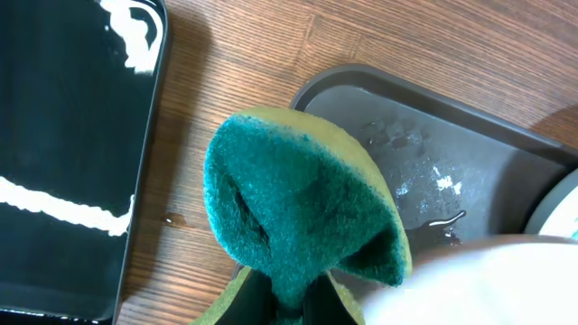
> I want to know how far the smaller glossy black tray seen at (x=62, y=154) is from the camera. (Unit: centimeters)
20.9 cm
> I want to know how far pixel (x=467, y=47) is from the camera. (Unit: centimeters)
22.4 cm
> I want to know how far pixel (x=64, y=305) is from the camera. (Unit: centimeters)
24.3 cm
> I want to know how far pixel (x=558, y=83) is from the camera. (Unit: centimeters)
24.0 cm
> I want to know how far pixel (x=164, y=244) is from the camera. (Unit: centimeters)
24.0 cm
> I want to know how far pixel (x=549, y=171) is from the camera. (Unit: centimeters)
26.0 cm
